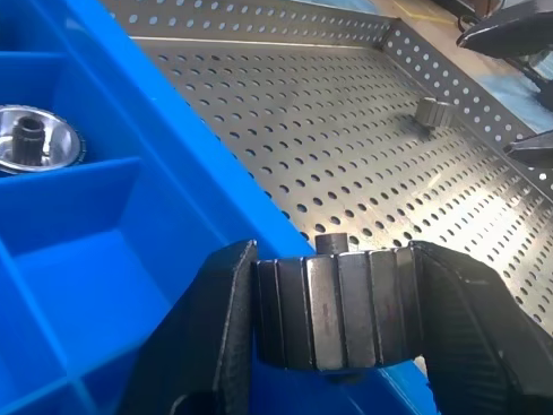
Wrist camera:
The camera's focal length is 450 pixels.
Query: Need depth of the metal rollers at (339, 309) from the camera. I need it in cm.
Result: 7.8 cm
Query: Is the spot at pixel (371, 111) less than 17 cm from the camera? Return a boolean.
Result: false
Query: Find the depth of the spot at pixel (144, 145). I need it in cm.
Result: 13.8 cm
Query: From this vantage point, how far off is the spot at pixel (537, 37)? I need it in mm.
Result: 191 mm
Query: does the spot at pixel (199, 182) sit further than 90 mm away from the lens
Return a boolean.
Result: true
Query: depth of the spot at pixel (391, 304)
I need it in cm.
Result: 7.9 cm
